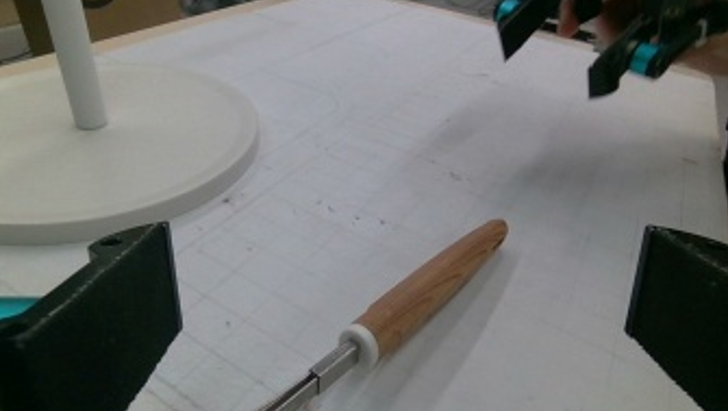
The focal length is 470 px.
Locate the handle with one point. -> (429, 285)
